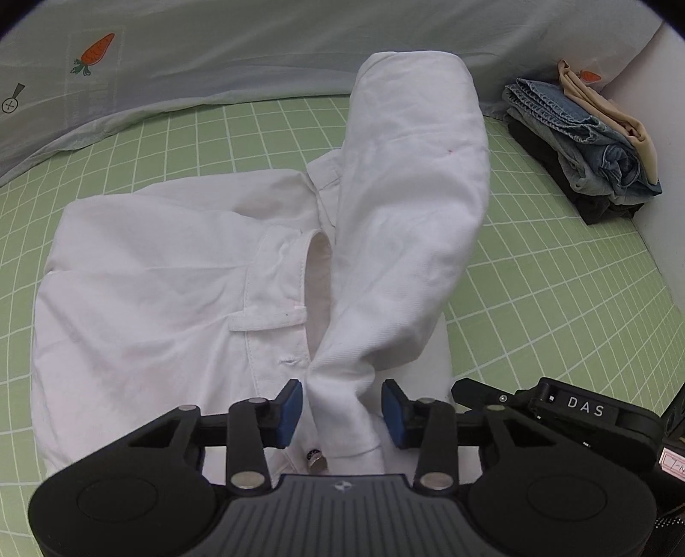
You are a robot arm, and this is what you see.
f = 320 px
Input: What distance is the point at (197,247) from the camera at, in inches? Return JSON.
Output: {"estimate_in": 7.2}
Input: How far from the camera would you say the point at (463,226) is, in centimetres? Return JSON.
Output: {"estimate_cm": 13.0}
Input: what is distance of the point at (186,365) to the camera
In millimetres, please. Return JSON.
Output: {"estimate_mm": 166}
